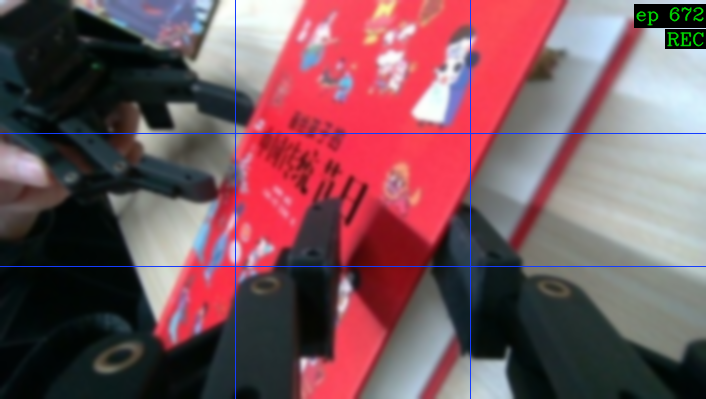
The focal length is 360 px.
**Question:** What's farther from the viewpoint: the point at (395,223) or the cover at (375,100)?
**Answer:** cover at (375,100)

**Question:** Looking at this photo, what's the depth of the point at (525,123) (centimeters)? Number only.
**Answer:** 12.9

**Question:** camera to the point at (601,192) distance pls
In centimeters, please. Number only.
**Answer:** 11.0

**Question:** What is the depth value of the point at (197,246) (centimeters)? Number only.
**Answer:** 22.9

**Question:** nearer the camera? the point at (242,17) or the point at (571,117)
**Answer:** point at (571,117)

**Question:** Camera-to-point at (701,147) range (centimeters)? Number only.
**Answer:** 9.7

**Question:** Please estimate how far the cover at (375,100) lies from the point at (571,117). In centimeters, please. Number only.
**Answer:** 6.6

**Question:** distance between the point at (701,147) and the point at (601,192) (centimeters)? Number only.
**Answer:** 2.5

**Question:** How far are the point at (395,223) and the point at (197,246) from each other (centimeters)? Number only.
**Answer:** 17.2

